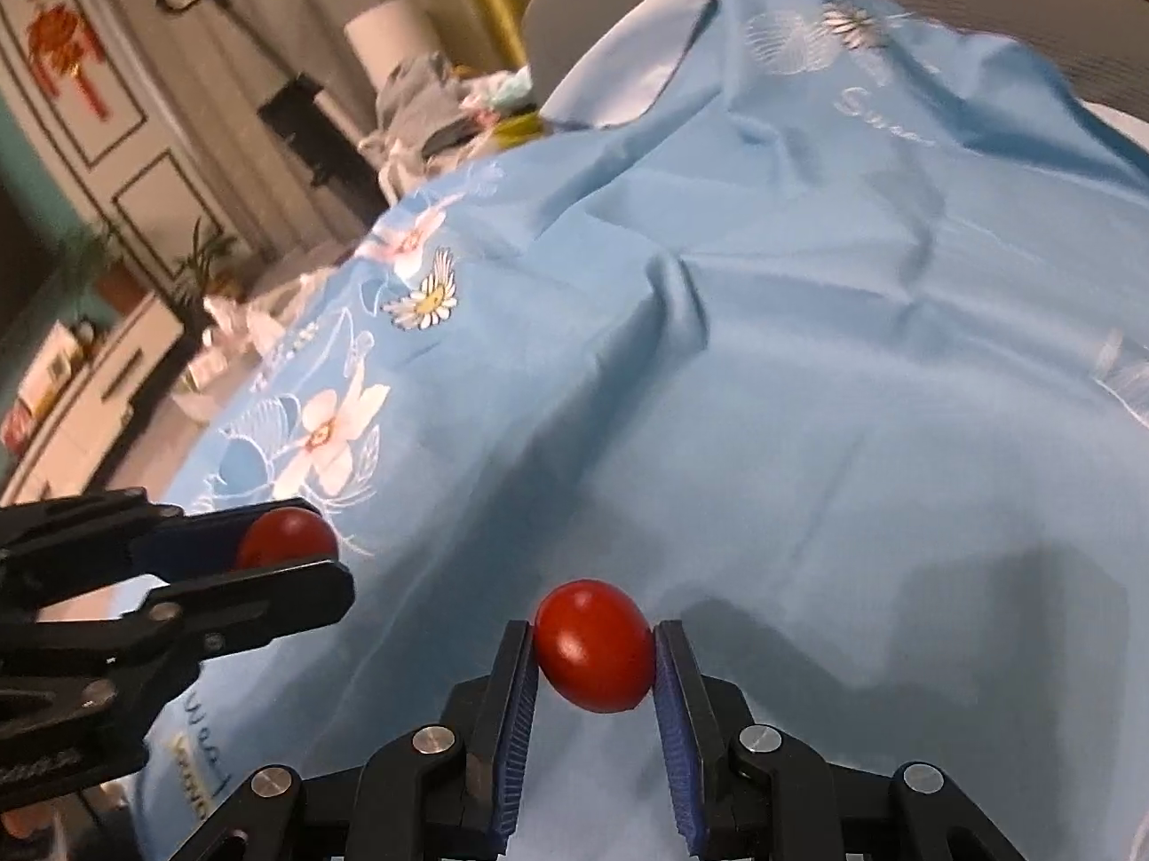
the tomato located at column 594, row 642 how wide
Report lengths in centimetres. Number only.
2.5
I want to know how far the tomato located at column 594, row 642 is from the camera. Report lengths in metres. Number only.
0.107
